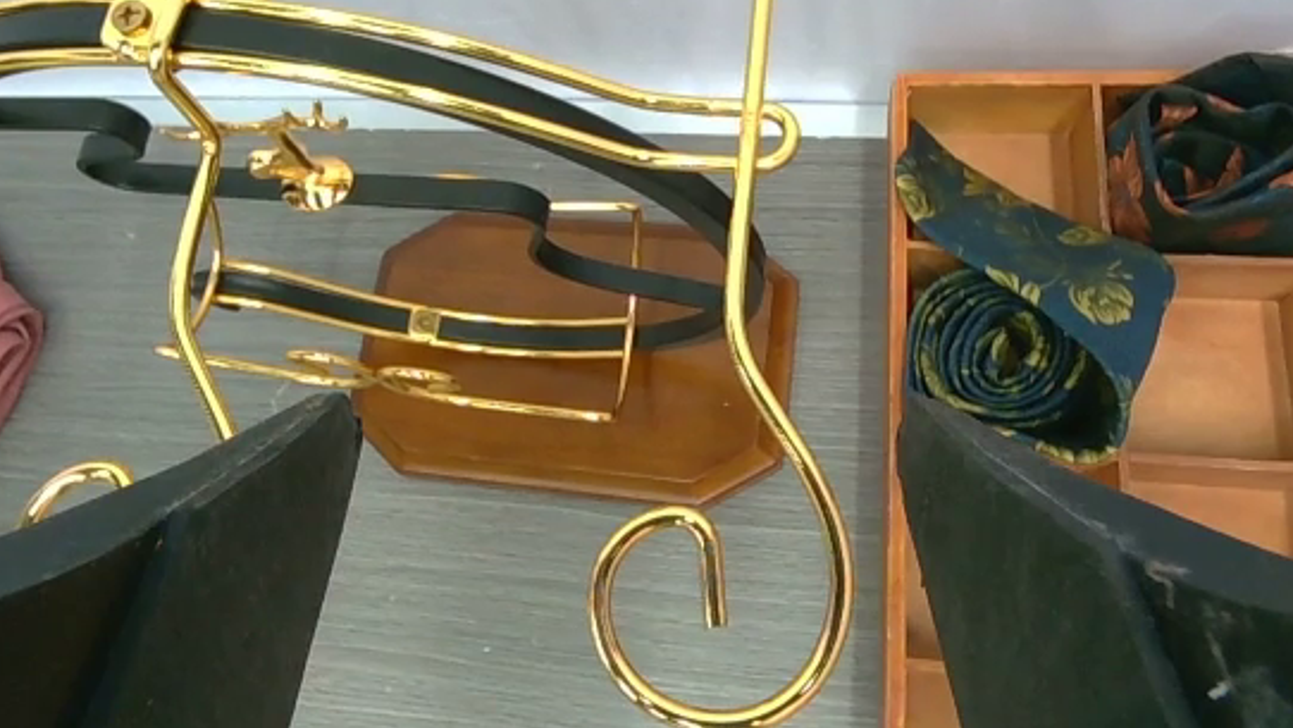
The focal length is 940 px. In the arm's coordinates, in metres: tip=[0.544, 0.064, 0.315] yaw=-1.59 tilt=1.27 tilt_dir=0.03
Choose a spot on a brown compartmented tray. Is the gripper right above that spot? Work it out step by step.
Brown compartmented tray: at (1265, 435)
Going straight down, the gripper lands at: (735, 592)
Error right in the image ≈ 0.228 m
Error up in the image ≈ 0.058 m
Image right, in the arm's axes = (cos(yaw), sin(yaw)) = (cos(-1.59), sin(-1.59)) = (-0.019, -1.000)
Image up, in the arm's axes = (-sin(yaw), cos(yaw)) = (1.000, -0.019)
Move = error right × image right + error up × image up = 0.228 × (-0.019, -1.000) + 0.058 × (1.000, -0.019) = (0.054, -0.229) m
New position = tip + move = (0.544, 0.064) + (0.054, -0.229) = (0.598, -0.165) m
Length of the move = √(0.054² + (-0.229)²) = 0.235 m
Lined up (within 0.02 m)? 0.235 ≥ 0.02, so no
